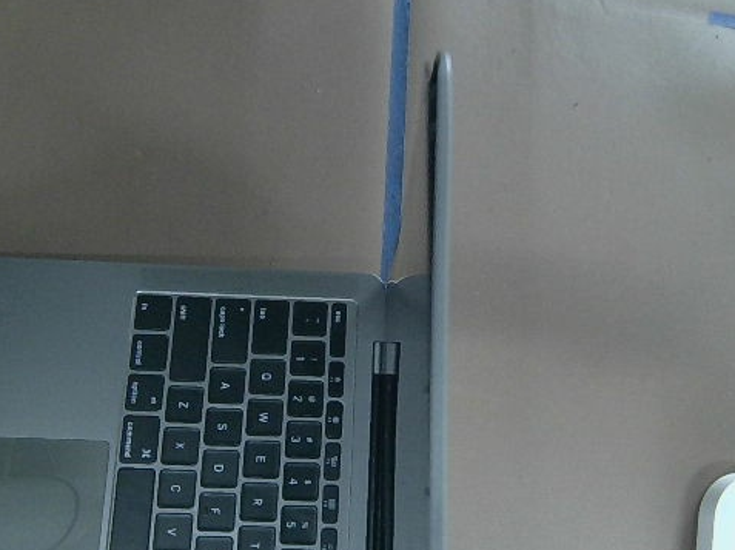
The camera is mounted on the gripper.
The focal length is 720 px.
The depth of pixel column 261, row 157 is three hundred seventy-nine millimetres.
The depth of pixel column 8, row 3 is three hundred seventy-two millimetres.
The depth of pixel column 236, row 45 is three hundred ninety millimetres.
